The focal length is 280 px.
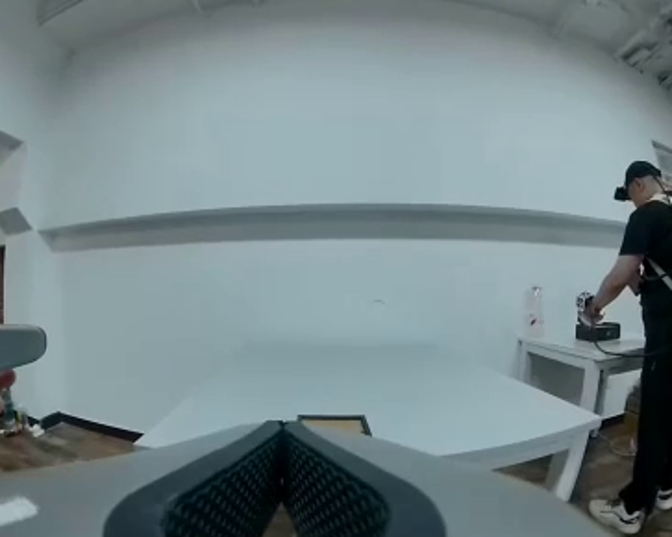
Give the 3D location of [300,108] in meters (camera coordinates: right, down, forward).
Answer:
(-0.169, -0.873, 1.414)

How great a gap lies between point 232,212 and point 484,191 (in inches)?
52.72

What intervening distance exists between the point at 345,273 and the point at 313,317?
11.29 inches

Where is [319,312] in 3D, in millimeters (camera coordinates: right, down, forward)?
(-85, 228, 1454)

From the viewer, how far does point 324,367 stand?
99.5 cm

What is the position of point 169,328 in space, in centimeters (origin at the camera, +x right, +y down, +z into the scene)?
(-96.2, 34.5, 141.6)

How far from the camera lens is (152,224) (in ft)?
4.779

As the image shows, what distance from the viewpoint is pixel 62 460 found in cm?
92.3

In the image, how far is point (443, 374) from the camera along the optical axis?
880mm

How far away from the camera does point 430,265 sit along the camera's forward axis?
4.900 feet

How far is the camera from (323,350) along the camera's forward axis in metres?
1.292

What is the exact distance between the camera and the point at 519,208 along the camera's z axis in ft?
4.627

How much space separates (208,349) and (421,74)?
6.496 feet

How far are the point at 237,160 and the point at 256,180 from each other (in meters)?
0.164

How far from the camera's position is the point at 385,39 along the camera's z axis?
1.464 metres

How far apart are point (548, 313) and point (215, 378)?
1772 millimetres

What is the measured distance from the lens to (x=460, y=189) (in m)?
1.404

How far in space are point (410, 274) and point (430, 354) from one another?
451 millimetres
